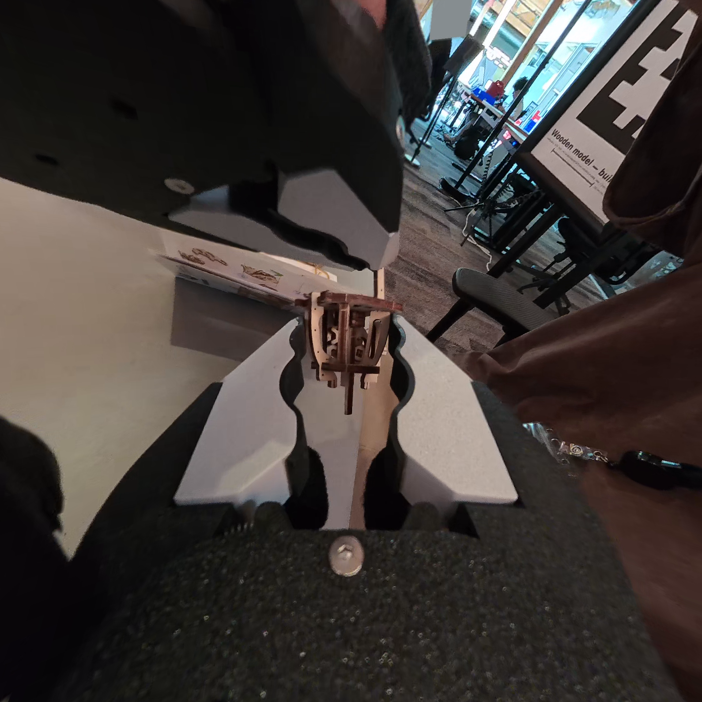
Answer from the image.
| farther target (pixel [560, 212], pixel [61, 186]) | Pixel [560, 212]. |
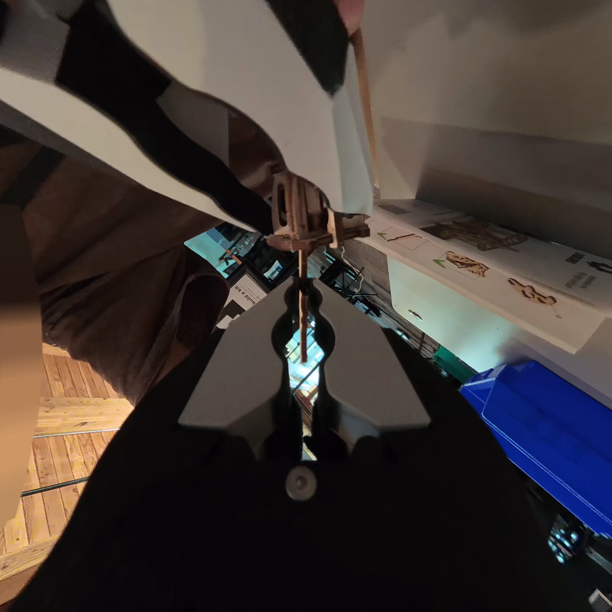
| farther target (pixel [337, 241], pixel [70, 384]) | Pixel [70, 384]. |
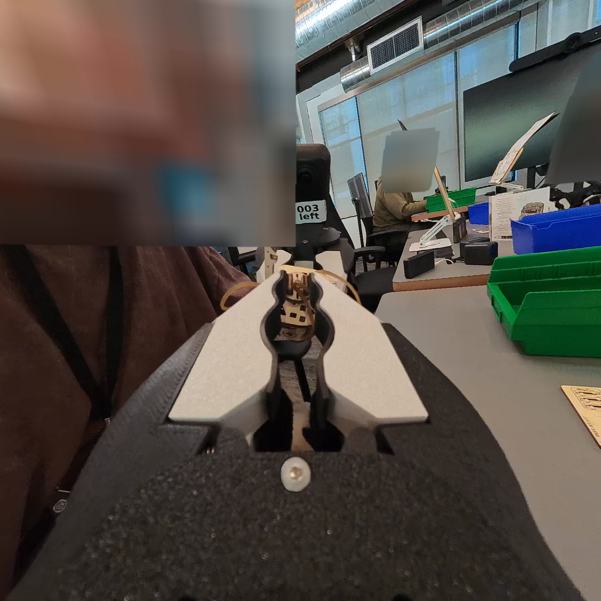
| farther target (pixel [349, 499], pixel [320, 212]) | Pixel [320, 212]. |
